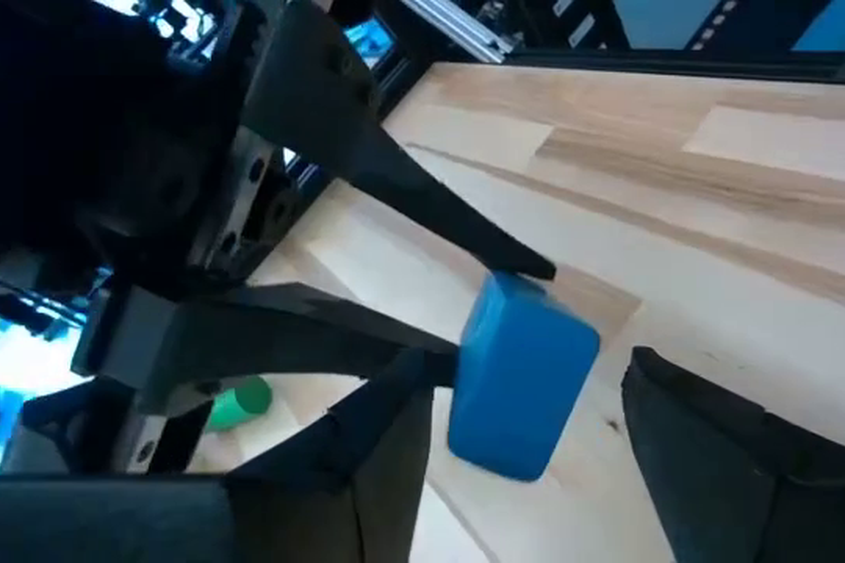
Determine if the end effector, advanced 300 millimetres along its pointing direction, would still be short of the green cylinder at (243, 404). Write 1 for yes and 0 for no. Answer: 0
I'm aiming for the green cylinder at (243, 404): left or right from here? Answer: left
